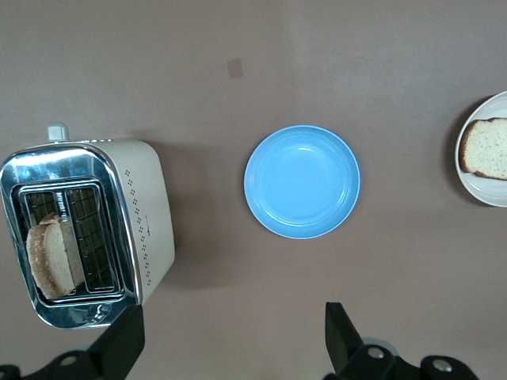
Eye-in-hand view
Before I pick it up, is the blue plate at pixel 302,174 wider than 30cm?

No.

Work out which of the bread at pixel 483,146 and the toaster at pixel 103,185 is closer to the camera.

The toaster.

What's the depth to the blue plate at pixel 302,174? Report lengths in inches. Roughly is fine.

21in.

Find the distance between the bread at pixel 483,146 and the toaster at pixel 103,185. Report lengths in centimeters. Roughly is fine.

59cm.

